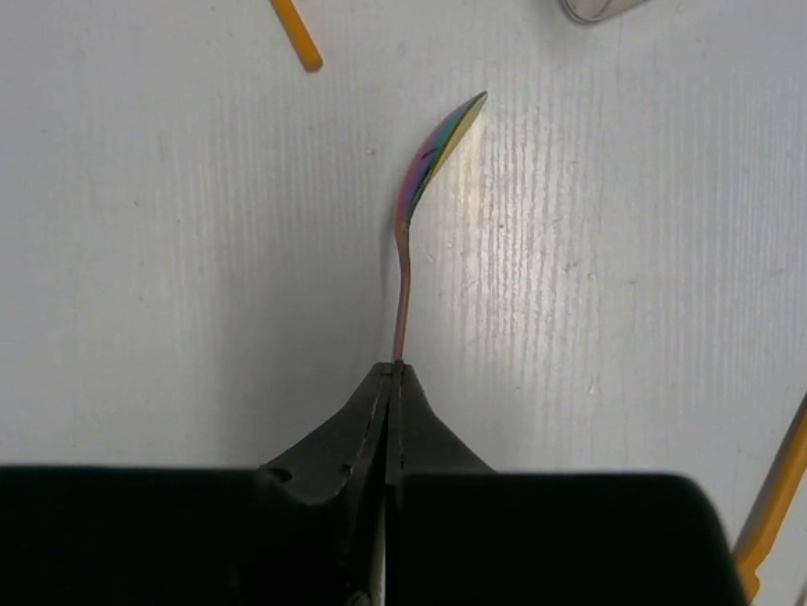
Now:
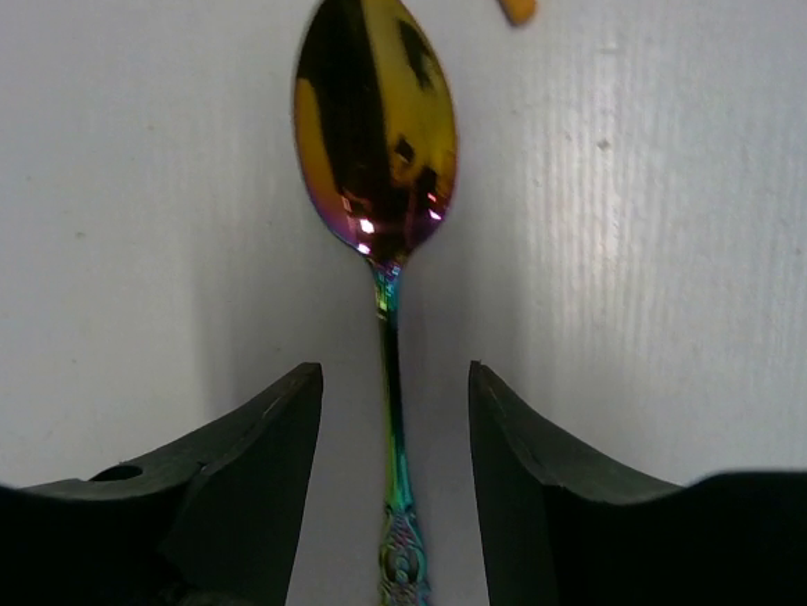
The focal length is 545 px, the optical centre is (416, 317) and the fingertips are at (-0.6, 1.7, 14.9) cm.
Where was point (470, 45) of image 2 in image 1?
[280, 82]
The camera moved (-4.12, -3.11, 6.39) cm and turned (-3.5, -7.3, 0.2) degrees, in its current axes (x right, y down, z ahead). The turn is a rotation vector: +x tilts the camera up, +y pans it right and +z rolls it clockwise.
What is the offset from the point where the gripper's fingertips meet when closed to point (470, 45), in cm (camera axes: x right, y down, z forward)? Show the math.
Match in image 1: (280, 82)
Lens distortion: small
Corrected for the turn = (280, 82) rotated by (3.5, 7.3, -0.2) degrees = (348, 48)
Parallax in x = 348 - 470 = -122 px
Pixels from centre = 348 - 416 = -68 px
Depth = (focal length * move right - pixels from centre * move ahead) / parallax = (545 * (-4.12) - (-68) * 6.39) / (-122) = (-2245.4 - (-434.52)) / (-122) = -1810.88 / (-122) = 14.8 cm
Right of the camera = (x - centre x) * depth / focal length = (470 - 416) * 14.8 / 545 = 1.5 cm
Down from the camera = (y - centre y) * depth / focal length = (45 - 317) * 14.8 / 545 = -7.4 cm
Offset = (right, down, depth) - fingertips = (1.5, -7.4, 14.8) - (-0.6, 1.7, 14.9) = (2.1, -9.1, -0.1) cm
Between the fingers? no
